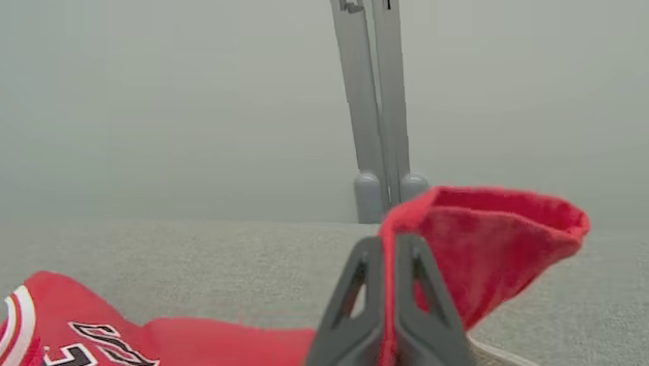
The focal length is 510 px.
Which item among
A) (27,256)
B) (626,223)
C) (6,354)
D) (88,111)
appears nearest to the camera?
(6,354)

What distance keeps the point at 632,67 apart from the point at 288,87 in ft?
1.369

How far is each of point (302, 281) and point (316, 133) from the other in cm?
35.9

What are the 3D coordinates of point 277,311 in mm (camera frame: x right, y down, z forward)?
(-32, 92, 367)

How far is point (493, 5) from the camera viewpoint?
22.11 inches

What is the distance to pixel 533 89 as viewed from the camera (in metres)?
0.599

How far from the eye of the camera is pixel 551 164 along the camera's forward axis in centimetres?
64.6

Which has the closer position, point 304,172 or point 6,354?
point 6,354

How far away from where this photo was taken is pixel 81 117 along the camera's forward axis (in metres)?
0.827

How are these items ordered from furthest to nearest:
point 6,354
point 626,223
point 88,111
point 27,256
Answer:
point 88,111 > point 626,223 > point 27,256 > point 6,354

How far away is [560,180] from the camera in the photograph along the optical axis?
0.655 metres

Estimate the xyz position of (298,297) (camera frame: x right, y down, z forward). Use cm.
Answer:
(-1.8, 8.4, 37.7)

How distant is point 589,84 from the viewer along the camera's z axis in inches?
22.71

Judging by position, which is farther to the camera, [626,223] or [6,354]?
[626,223]

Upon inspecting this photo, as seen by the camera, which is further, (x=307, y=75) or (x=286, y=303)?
(x=307, y=75)

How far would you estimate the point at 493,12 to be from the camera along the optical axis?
56.5cm

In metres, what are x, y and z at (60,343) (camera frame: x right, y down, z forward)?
(-0.159, 0.097, 0.319)

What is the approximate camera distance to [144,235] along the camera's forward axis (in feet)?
1.593

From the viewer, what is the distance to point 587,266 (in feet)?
1.195

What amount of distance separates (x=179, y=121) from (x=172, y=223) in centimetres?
31.1

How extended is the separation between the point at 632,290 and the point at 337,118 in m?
0.442

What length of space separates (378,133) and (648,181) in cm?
35.4

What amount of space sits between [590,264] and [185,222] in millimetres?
356
